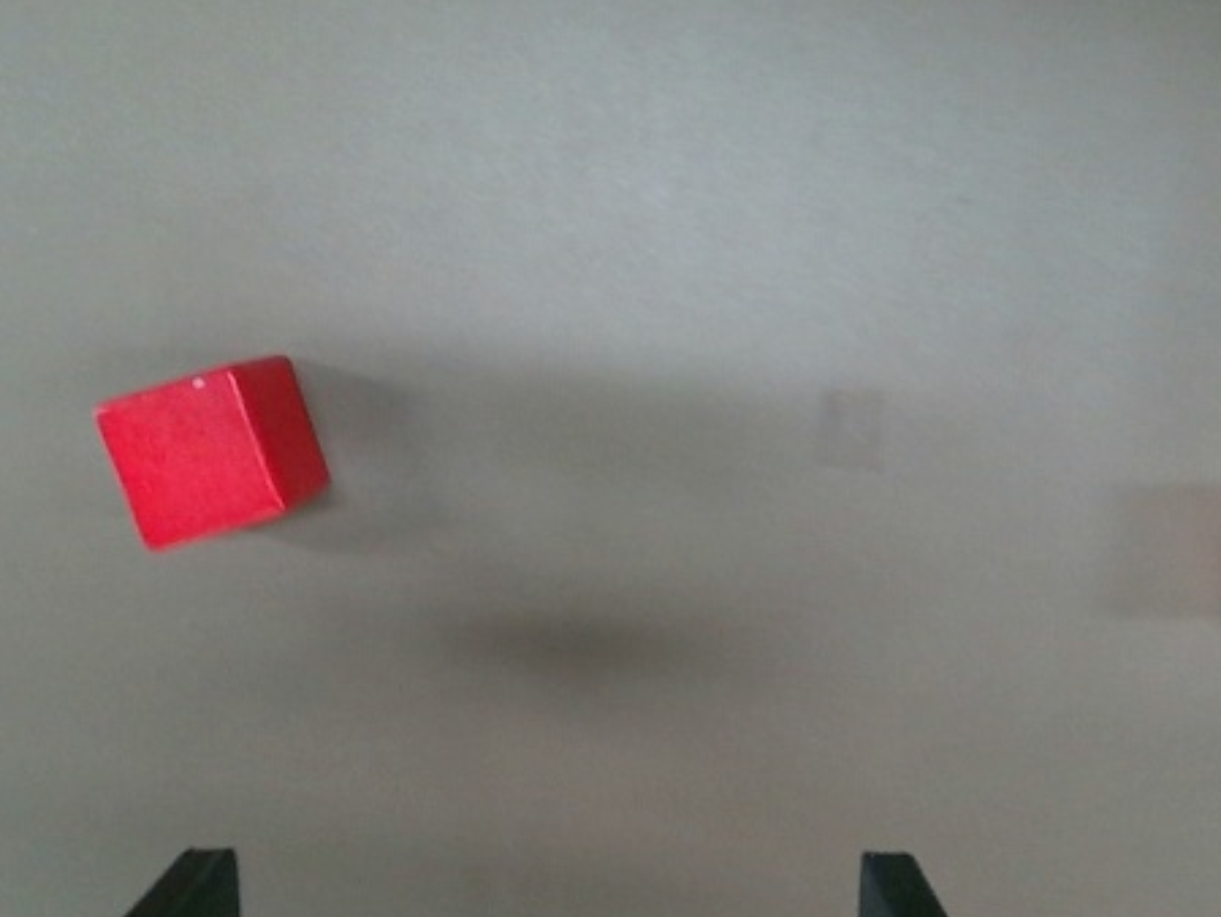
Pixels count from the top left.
Query: Do you know how wide the red block seen at (215, 451) is (millimetres)? Return JSON.
Result: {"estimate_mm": 64}
